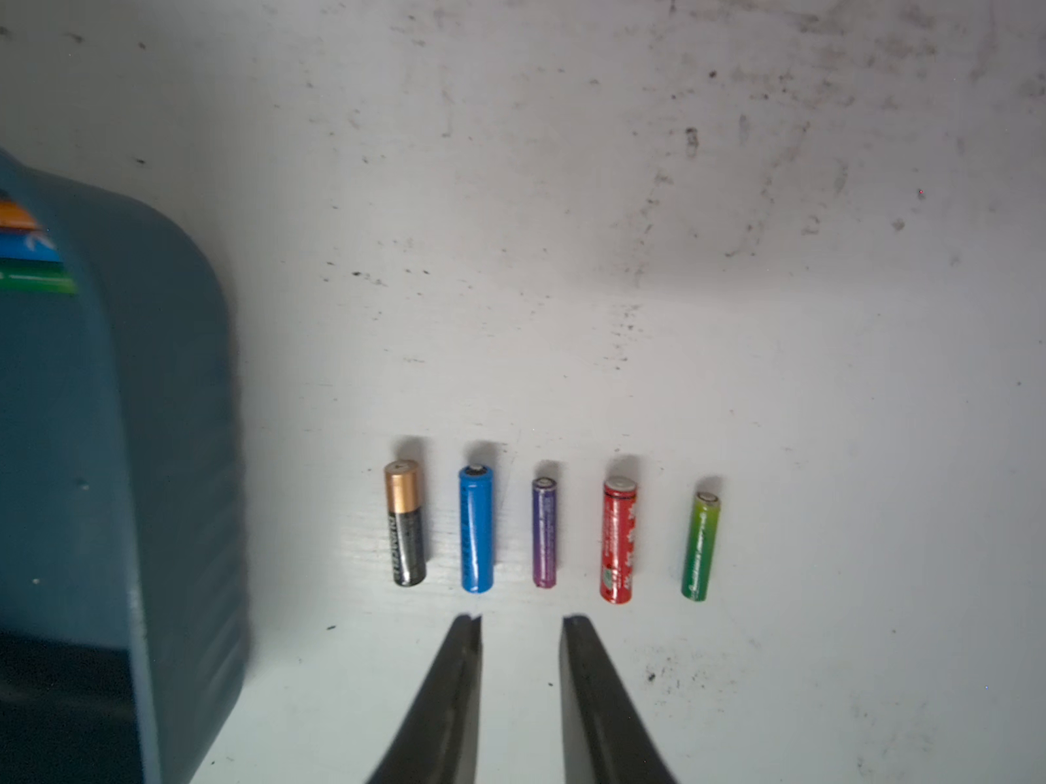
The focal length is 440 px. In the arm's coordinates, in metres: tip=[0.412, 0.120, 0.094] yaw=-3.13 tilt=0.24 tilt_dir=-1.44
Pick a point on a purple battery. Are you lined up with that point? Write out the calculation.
Purple battery: pixel (544, 485)
Going straight down, the gripper lands at: (516, 470)
Gap right in the image ≈ 0.011 m
Gap up in the image ≈ -0.002 m
Image right, in the arm's axes = (cos(yaw), sin(yaw)) = (cos(-3.13), sin(-3.13)) = (-1.000, -0.012)
Image up, in the arm's axes = (-sin(yaw), cos(yaw)) = (0.012, -1.000)
Move = gap right × image right + gap up × image up = 0.011 × (-1.000, -0.012) + (-0.002) × (0.012, -1.000) = (-0.011, 0.002) m
Target = tip + move = (0.412, 0.120) + (-0.011, 0.002) = (0.401, 0.122) m
Distance to move = √((-0.011)² + 0.002²) = 0.011 m
Lined up (within 0.02 m)? 0.011 < 0.02, so yes
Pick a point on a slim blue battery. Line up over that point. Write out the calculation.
Slim blue battery: pixel (475, 475)
Going straight down, the gripper lands at: (516, 470)
Gap right in the image ≈ -0.016 m
Gap up in the image ≈ 0.001 m
Image right, in the arm's axes = (cos(yaw), sin(yaw)) = (cos(-3.13), sin(-3.13)) = (-1.000, -0.012)
Image up, in the arm's axes = (-sin(yaw), cos(yaw)) = (0.012, -1.000)
Move = gap right × image right + gap up × image up = -0.016 × (-1.000, -0.012) + 0.001 × (0.012, -1.000) = (0.016, -0.001) m
Target = tip + move = (0.412, 0.120) + (0.016, -0.001) = (0.428, 0.119) m
Distance to move = √(0.016² + (-0.001)²) = 0.016 m
Already lined up (within 0.02 m)? 0.016 < 0.02, so yes
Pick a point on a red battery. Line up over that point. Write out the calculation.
Red battery: pixel (619, 488)
Going straight down, the gripper lands at: (516, 470)
Gap right in the image ≈ 0.040 m
Gap up in the image ≈ -0.001 m
Image right, in the arm's axes = (cos(yaw), sin(yaw)) = (cos(-3.13), sin(-3.13)) = (-1.000, -0.012)
Image up, in the arm's axes = (-sin(yaw), cos(yaw)) = (0.012, -1.000)
Move = gap right × image right + gap up × image up = 0.040 × (-1.000, -0.012) + (-0.001) × (0.012, -1.000) = (-0.040, 0.001) m
Target = tip + move = (0.412, 0.120) + (-0.040, 0.001) = (0.372, 0.121) m
Distance to move = √((-0.040)² + 0.001²) = 0.040 m
Already lined up (within 0.02 m)? 0.040 ≥ 0.02, so no
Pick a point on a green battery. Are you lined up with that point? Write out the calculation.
Green battery: pixel (706, 510)
Going straight down, the gripper lands at: (516, 470)
Gap right in the image ≈ 0.075 m
Gap up in the image ≈ -0.011 m
Image right, in the arm's axes = (cos(yaw), sin(yaw)) = (cos(-3.13), sin(-3.13)) = (-1.000, -0.012)
Image up, in the arm's axes = (-sin(yaw), cos(yaw)) = (0.012, -1.000)
Move = gap right × image right + gap up × image up = 0.075 × (-1.000, -0.012) + (-0.011) × (0.012, -1.000) = (-0.075, 0.010) m
Target = tip + move = (0.412, 0.120) + (-0.075, 0.010) = (0.337, 0.130) m
Distance to move = √((-0.075)² + 0.010²) = 0.076 m
Lined up (within 0.02 m)? 0.076 ≥ 0.02, so no
